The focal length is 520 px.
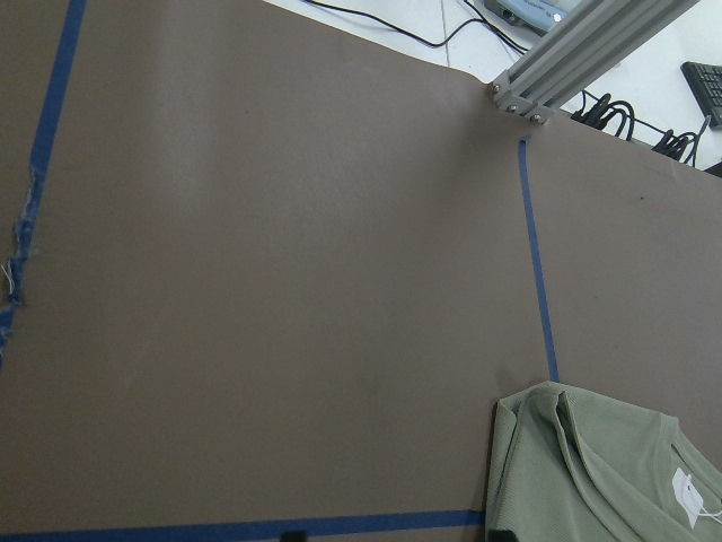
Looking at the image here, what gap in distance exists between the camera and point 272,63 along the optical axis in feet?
1.370

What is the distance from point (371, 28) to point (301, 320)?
1.470 ft

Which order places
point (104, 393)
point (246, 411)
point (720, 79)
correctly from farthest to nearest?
1. point (720, 79)
2. point (246, 411)
3. point (104, 393)

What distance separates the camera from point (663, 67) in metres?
0.988

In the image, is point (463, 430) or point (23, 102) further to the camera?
point (463, 430)

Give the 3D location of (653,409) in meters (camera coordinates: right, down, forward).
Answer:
(0.271, 0.126, 0.486)

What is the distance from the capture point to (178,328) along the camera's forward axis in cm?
31.4

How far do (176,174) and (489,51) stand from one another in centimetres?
56.1

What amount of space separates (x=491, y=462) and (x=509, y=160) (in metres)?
0.286

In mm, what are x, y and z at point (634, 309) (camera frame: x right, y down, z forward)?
(275, 36, 527)

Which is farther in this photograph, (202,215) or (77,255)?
(202,215)

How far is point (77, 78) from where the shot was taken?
13.29 inches

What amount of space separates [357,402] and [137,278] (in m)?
0.160

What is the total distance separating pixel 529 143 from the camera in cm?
53.9

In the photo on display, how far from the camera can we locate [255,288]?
13.59 inches

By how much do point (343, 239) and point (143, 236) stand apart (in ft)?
0.455

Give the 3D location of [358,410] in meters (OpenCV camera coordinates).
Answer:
(-0.002, 0.091, 0.350)

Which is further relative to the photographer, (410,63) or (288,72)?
(410,63)

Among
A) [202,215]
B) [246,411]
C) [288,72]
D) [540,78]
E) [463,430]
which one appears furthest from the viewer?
[540,78]

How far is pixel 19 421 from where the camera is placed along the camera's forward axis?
26.1 centimetres

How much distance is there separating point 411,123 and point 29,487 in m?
0.381

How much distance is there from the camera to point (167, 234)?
0.330 meters

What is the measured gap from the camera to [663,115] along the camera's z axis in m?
0.919
